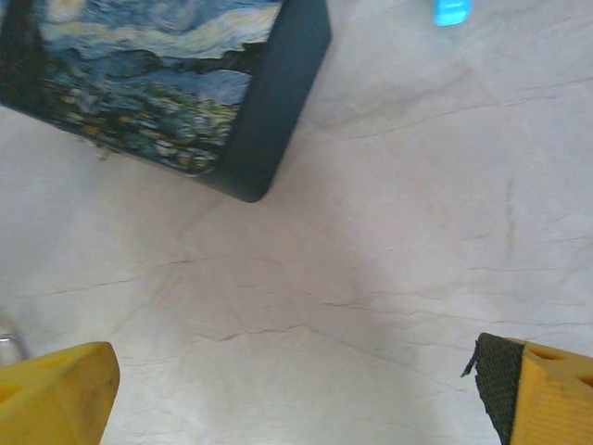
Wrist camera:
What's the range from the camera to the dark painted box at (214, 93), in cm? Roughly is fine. 15
